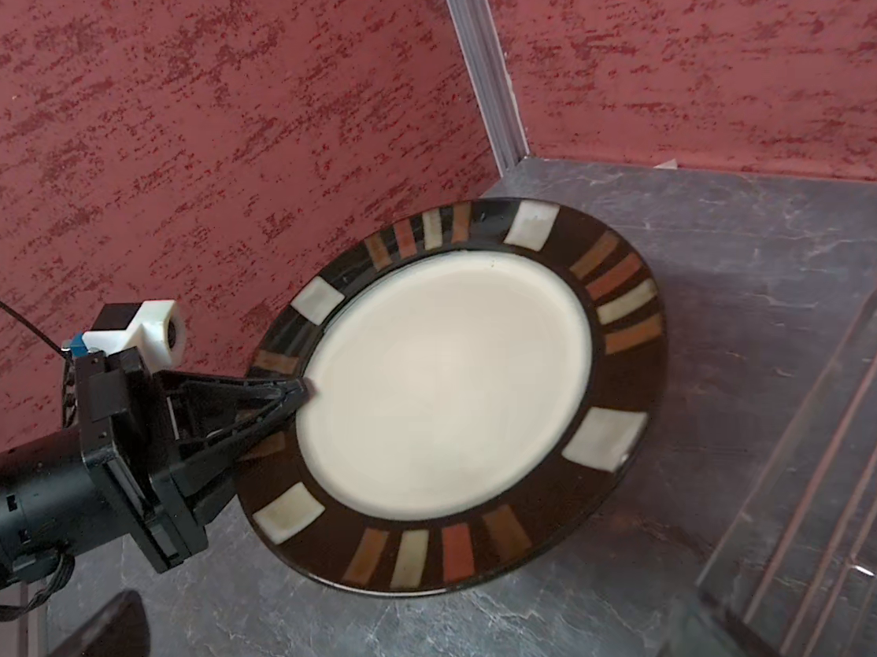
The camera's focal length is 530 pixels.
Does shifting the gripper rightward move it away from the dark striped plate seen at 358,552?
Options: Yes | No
Yes
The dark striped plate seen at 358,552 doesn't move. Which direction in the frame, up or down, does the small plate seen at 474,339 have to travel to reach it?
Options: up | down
down
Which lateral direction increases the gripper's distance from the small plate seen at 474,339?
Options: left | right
left
